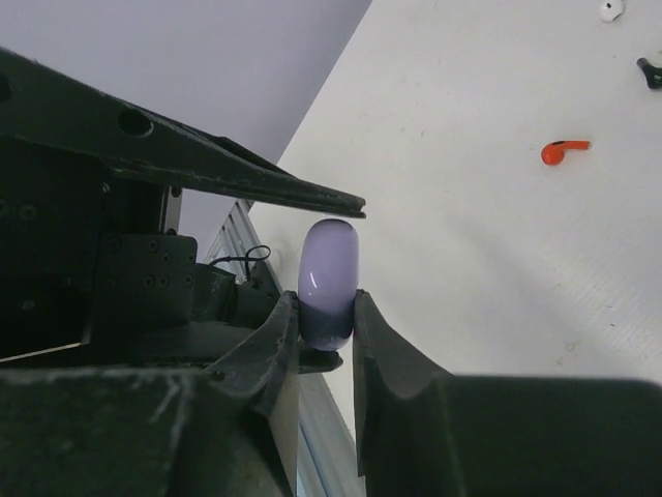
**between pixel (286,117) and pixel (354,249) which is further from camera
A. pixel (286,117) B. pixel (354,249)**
A

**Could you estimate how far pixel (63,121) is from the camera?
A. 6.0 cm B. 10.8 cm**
B

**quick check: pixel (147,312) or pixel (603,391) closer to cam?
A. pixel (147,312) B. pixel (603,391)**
B

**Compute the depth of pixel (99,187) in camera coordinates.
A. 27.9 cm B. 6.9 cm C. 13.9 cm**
C

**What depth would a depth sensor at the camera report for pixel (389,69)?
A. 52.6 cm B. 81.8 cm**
A

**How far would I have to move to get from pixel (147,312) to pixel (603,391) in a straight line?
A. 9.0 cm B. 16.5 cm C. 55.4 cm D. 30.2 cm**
B

